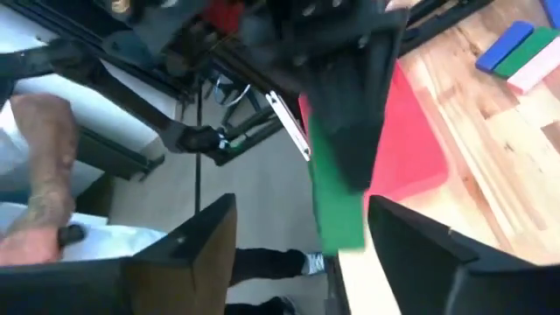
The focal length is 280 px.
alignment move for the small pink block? Right by 32.3cm, up by 4.1cm.
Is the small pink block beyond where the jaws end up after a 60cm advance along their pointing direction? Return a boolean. False
